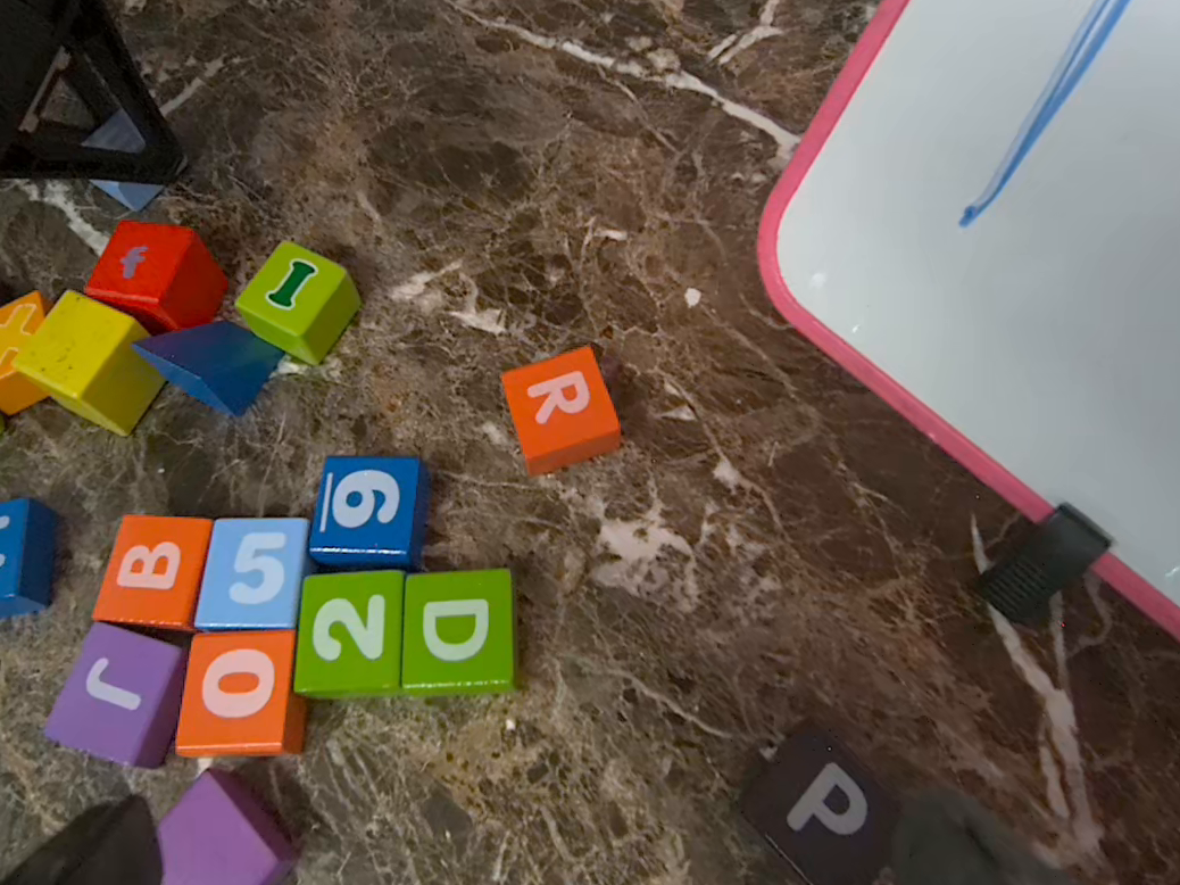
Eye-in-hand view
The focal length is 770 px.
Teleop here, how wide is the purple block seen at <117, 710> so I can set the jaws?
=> I'd estimate 0.032 metres.
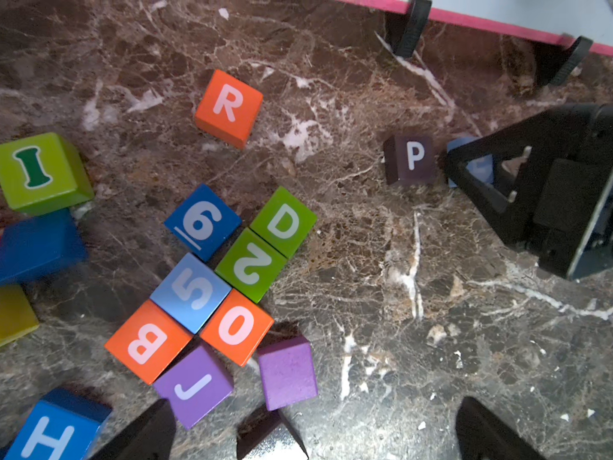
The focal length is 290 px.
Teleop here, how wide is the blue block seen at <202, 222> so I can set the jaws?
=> I'd estimate 0.029 metres.
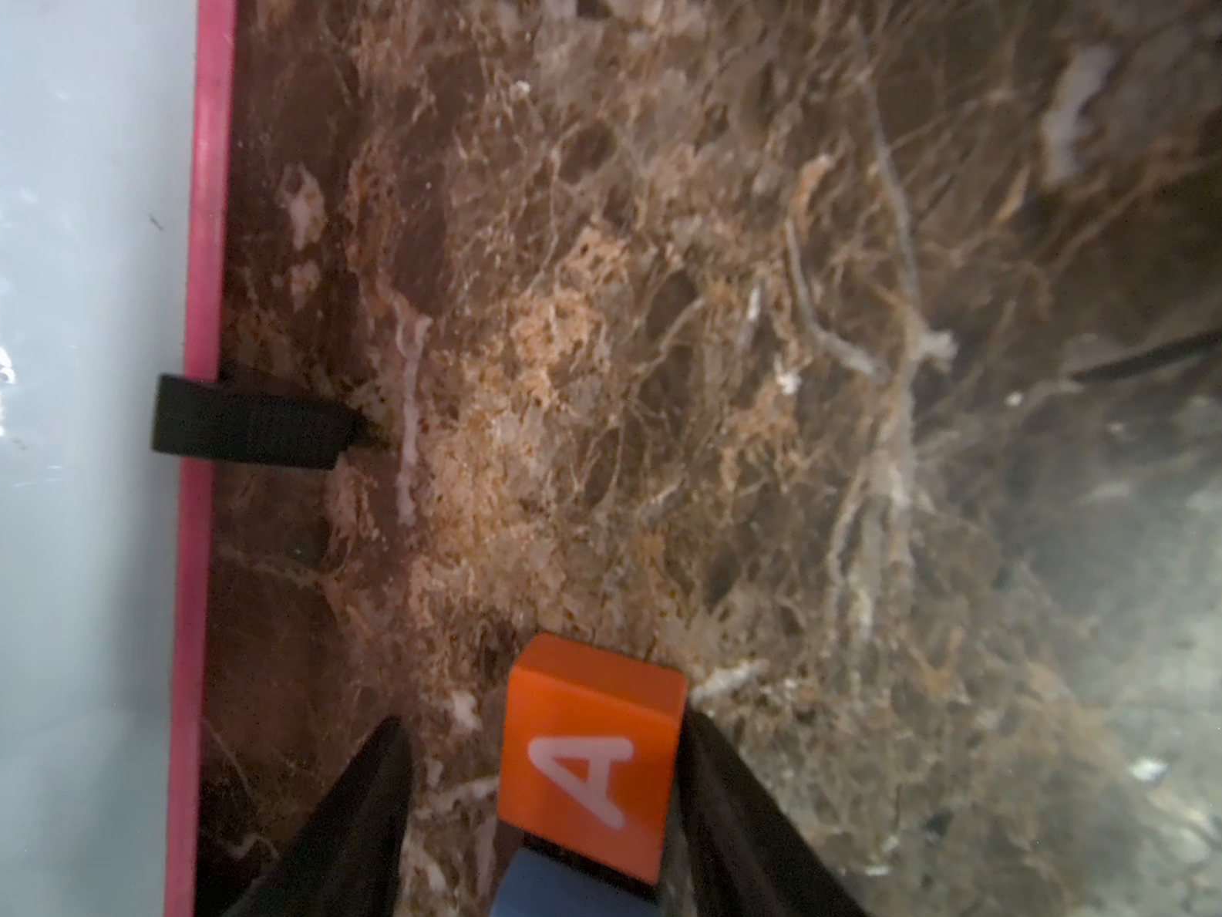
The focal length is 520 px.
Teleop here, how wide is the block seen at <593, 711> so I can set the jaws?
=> I'd estimate 0.030 metres.
